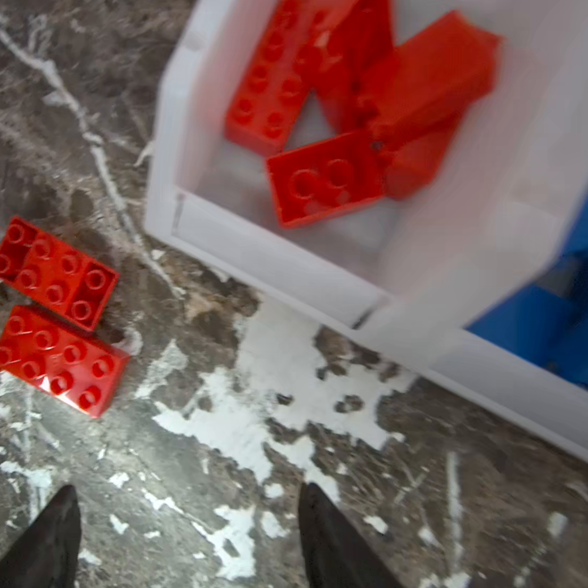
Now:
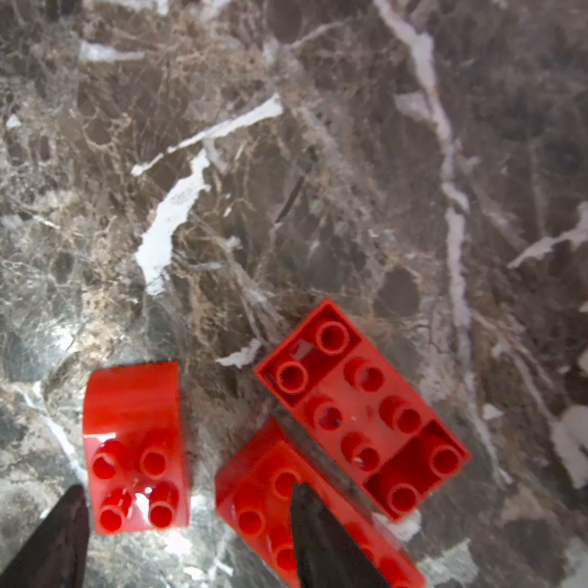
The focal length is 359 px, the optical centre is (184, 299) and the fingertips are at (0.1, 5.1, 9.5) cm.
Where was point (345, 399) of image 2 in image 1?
[38, 267]
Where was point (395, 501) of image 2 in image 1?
[82, 316]
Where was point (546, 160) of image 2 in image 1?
[134, 100]
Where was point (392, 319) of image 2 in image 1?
[82, 220]
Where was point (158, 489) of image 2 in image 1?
out of view
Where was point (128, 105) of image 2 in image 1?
out of view
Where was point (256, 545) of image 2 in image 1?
[14, 371]
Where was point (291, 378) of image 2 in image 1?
[0, 264]
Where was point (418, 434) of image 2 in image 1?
[83, 272]
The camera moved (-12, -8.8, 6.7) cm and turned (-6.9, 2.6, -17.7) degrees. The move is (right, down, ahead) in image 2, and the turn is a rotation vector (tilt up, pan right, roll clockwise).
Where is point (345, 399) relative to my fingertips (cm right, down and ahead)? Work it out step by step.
In image 1: (38, 267)
Lens distortion: small
Corrected for the turn = (38, 267) rotated by (6.9, -2.6, 17.7) degrees = (39, 175)
Shift in x = 39 - 345 = -306 px
Pixels from centre = 39 - 184 = -145 px
Depth = (focal length × move right - pixels from centre × move ahead) / shift = (359 × (-12) - (-145) × 6.7) / (-306) = (-4308 - (-971.5)) / (-306) = -3336.5 / (-306) = 10.9 cm
Right of the camera ≈ 4.9 cm
Down from the camera ≈ 2.8 cm
Offset = (right, down, depth) - fingertips = (4.9, 2.8, 10.9) - (0.1, 5.1, 9.5) = (4.8, -2.3, 1.4) cm
Would closing now pinch that exact spot? no
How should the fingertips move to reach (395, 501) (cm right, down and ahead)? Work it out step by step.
In image 1: (82, 316)
Lens distortion: small
Corrected for the turn = (82, 316) rotated by (6.9, -2.6, 17.7) degrees = (70, 238)
Shift in x = 70 - 395 = -325 px
Pixels from centre = 70 - 184 = -114 px
Depth = (focal length × move right - pixels from centre × move ahead) / shift = (359 × (-12) - (-114) × 6.7) / (-325) = (-4308 - (-763.8)) / (-325) = -3544.2 / (-325) = 10.9 cm
Right of the camera ≈ 6.4 cm
Down from the camera ≈ 5.7 cm
Offset = (right, down, depth) - fingertips = (6.4, 5.7, 10.9) - (0.1, 5.1, 9.5) = (6.3, 0.6, 1.4) cm
Would closing now pinch that exact spot? no
